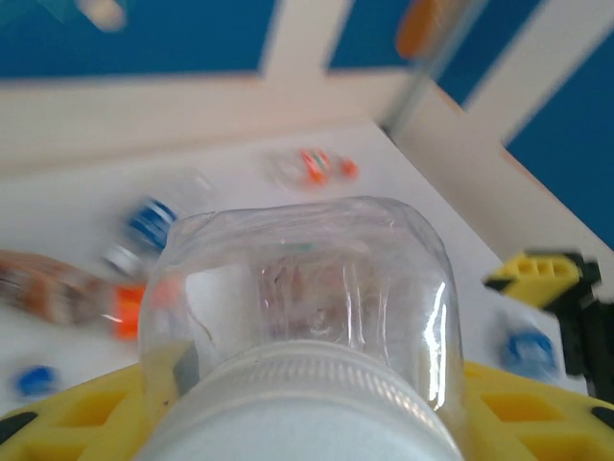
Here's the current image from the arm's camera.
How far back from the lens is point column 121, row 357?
39.9cm from the camera.
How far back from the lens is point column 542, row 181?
69.1cm from the camera.
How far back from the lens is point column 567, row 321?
30.1cm from the camera.
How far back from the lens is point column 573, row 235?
67.1cm from the camera.
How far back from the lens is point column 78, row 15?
40.0cm from the camera.
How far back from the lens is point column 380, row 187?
72.8cm from the camera.
